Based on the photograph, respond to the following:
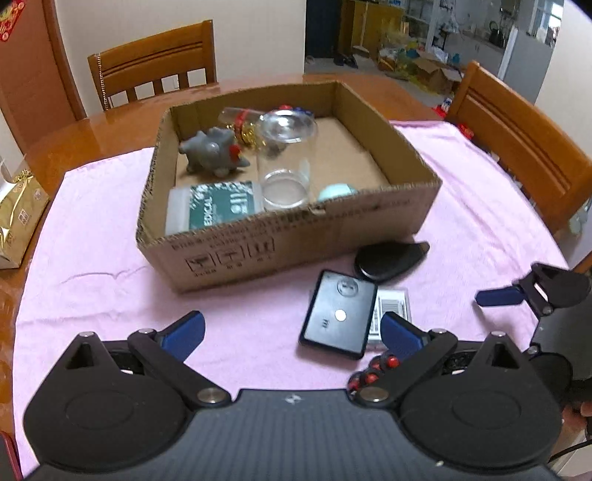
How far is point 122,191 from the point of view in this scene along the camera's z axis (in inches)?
12.04

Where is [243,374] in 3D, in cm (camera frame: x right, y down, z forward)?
(-3.7, 9.6, 19.2)

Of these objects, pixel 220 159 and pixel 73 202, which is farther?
pixel 73 202

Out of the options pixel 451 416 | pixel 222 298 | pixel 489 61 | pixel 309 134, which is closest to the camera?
pixel 451 416

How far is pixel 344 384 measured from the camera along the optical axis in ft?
0.620

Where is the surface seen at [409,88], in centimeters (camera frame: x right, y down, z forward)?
(123.6, -169.7, 237.7)

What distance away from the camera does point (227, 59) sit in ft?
5.213

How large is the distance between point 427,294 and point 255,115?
0.275 metres

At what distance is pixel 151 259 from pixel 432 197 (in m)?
0.233

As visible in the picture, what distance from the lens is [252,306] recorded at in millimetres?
225

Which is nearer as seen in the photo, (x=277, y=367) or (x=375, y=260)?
(x=277, y=367)

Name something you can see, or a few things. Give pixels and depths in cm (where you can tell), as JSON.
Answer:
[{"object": "green-labelled pack", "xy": [218, 205], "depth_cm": 21.6}, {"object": "grey toy", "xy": [213, 154], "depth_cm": 26.0}, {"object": "pale teal ball", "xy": [335, 192]}, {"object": "bottle", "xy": [241, 122], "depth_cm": 30.6}, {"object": "clear glass", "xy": [285, 159]}]

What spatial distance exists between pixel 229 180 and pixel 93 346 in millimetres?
242

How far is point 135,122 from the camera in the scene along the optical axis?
1.382 feet

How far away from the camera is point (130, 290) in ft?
0.747

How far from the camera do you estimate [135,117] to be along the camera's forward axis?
0.436m

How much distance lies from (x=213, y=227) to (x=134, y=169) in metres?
0.251

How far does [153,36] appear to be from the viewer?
53.4cm
